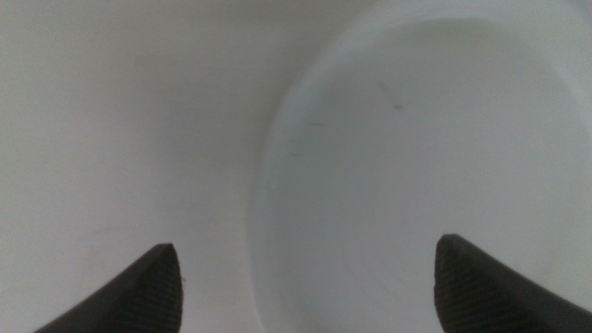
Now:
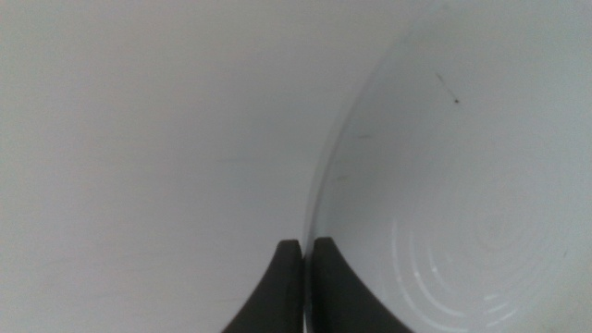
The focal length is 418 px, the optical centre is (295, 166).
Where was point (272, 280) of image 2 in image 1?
on the gripper
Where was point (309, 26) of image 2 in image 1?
out of view
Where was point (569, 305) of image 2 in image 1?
out of view
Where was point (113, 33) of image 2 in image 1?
out of view
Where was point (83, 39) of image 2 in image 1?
out of view
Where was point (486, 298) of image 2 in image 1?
out of view
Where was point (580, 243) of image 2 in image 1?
out of view
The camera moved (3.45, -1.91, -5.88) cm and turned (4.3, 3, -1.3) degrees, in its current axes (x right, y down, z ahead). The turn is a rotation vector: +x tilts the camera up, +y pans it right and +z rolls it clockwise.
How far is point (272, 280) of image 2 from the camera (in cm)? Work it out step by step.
Match in image 1: it moves with the camera, so can't triangulate
Depth by eye ≈ 9.3 cm
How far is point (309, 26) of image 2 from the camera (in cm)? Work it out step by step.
Match in image 1: out of view, so can't triangulate
Depth by eye ≈ 21.8 cm
